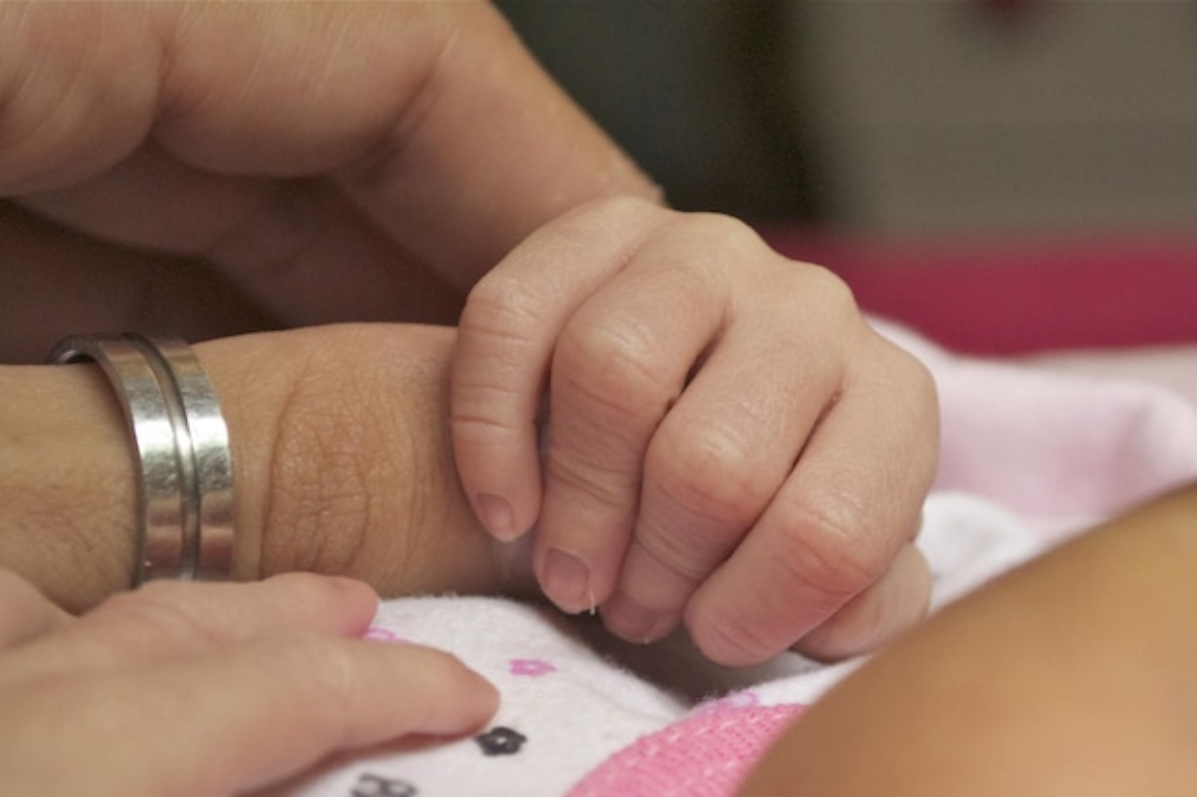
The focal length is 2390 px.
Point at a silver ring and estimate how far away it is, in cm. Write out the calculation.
Position in the image: (171, 453)
Opposite edges: (134, 335), (209, 580)
Span in the image = √((209 − 134)² + (580 − 335)²) = 256 px
Actual span ≈ 1.9 cm
Depth = focal length × actual span ÷ span in the image = 2390 × 1.9 ÷ 256 = 17.7 cm
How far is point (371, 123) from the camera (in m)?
0.211
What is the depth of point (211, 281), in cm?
23.0
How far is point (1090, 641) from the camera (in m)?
0.146
